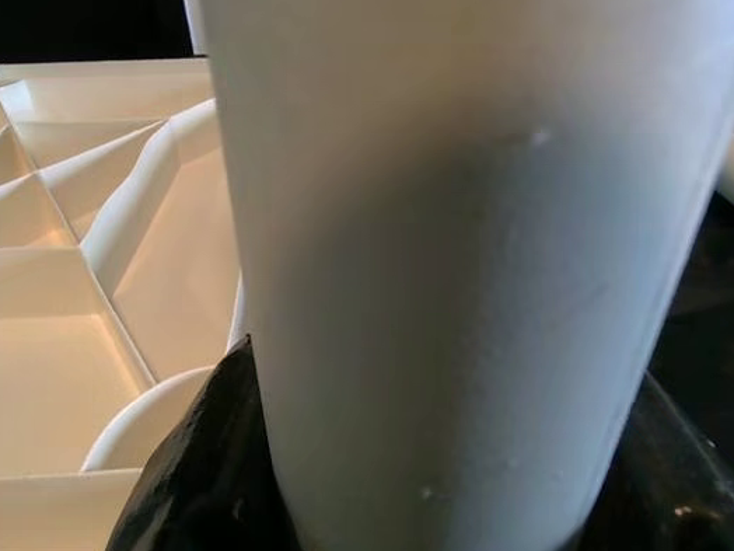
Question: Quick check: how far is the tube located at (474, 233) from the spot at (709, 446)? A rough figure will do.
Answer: 4 cm

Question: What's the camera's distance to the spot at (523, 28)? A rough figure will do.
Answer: 4 cm

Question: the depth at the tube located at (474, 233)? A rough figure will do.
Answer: 5 cm

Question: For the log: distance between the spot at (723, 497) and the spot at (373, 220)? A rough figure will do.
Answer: 4 cm

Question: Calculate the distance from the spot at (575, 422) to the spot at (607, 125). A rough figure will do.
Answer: 3 cm

